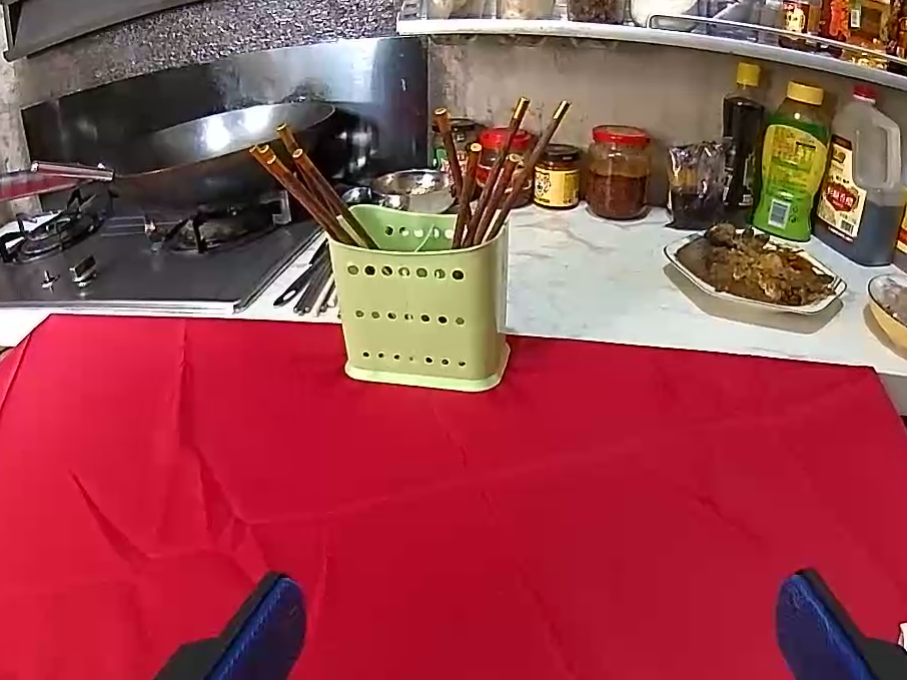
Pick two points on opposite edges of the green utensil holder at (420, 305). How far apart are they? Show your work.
Physical size ≈ 15.4 cm
Edge pixels: (419, 213), (419, 386)
Apparent size = 386 − 213 = 173 px
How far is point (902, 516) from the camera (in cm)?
41.6
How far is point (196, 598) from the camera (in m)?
0.342
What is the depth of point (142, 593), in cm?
33.9
